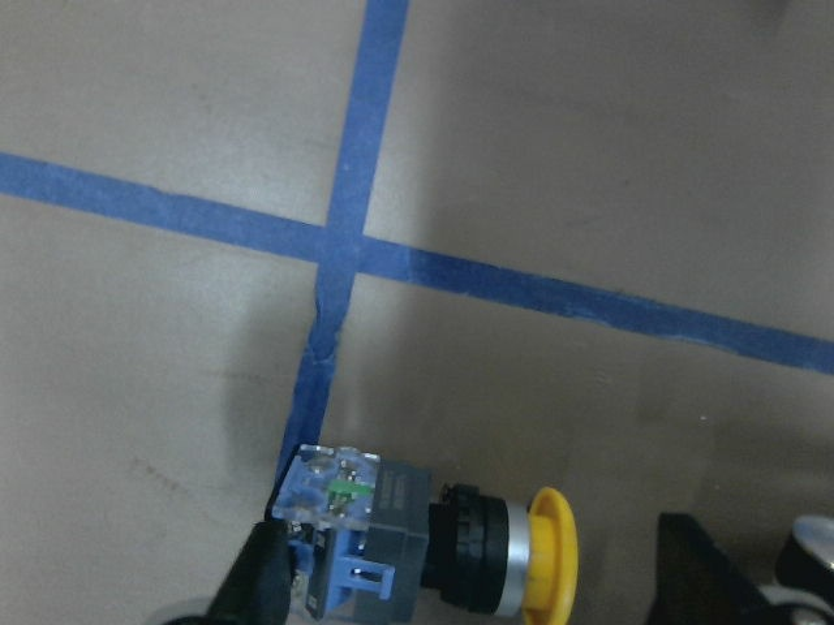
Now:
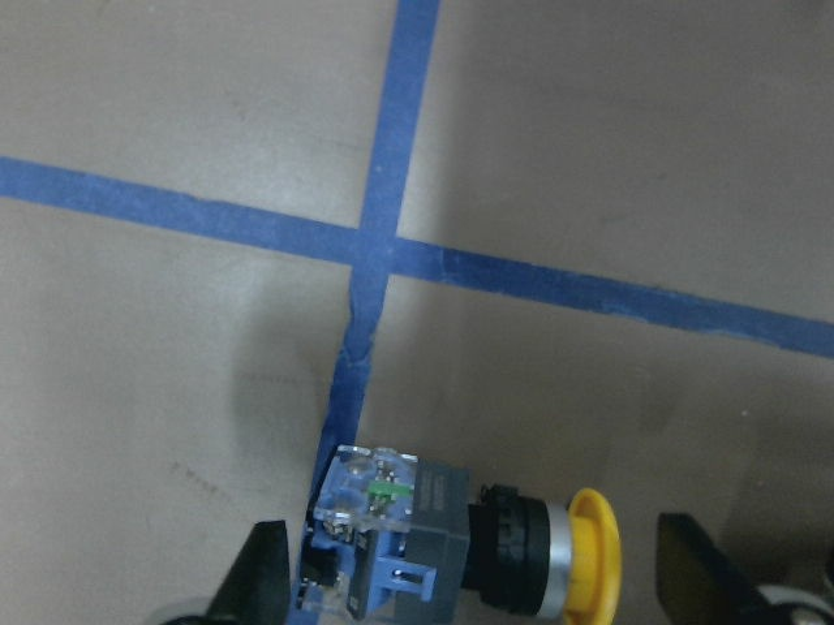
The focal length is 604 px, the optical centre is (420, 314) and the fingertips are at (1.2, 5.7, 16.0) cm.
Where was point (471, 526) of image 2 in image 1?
[430, 525]
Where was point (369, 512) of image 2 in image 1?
[329, 511]
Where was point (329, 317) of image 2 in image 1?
[294, 314]
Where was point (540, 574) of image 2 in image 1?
[498, 572]
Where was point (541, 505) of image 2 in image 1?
[501, 504]
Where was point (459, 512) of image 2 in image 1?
[419, 511]
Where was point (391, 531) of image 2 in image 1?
[350, 530]
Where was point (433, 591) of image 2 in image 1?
[392, 590]
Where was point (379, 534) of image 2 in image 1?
[338, 533]
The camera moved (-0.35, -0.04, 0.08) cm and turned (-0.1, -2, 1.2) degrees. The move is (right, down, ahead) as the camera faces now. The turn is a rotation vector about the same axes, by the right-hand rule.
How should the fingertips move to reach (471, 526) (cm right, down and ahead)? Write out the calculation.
In image 1: (430, 525)
Lens distortion: small
With the camera's turn undone = (430, 525) rotated by (0.1, 2, -1.2) degrees = (456, 524)
Parallax in x = 456 - 471 = -15 px
Pixels from centre = 456 - 420 = 36 px
Depth = (focal length * move right - pixels from centre * move ahead) / parallax = (604 * (-0.35) - 36 * 0.08) / (-15) = (-211.4 - 2.88) / (-15) = -214.28 / (-15) = 14.3 cm
Right of the camera = (x - centre x) * depth / focal length = (471 - 420) * 14.3 / 604 = 1.2 cm
Down from the camera = (y - centre y) * depth / focal length = (526 - 314) * 14.3 / 604 = 5.0 cm
From the fingertips = (right, down, depth) - fingertips = (1.2, 5.0, 14.3) - (1.2, 5.7, 16.0) = (0.0, -0.7, -1.7) cm
Between the fingers? yes
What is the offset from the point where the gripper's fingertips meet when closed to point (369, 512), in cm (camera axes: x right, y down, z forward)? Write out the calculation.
In image 1: (329, 511)
Lens distortion: small
With the camera's turn undone = (329, 511) rotated by (0.1, 2, -1.2) degrees = (355, 511)
Parallax in x = 355 - 369 = -14 px
Pixels from centre = 355 - 420 = -65 px
Depth = (focal length * move right - pixels from centre * move ahead) / parallax = (604 * (-0.35) - (-65) * 0.08) / (-14) = (-211.4 - (-5.2)) / (-14) = -206.2 / (-14) = 14.7 cm
Right of the camera = (x - centre x) * depth / focal length = (369 - 420) * 14.7 / 604 = -1.2 cm
Down from the camera = (y - centre y) * depth / focal length = (512 - 314) * 14.7 / 604 = 4.8 cm
From the fingertips = (right, down, depth) - fingertips = (-1.2, 4.8, 14.7) - (1.2, 5.7, 16.0) = (-2.4, -0.9, -1.3) cm
Between the fingers? maybe
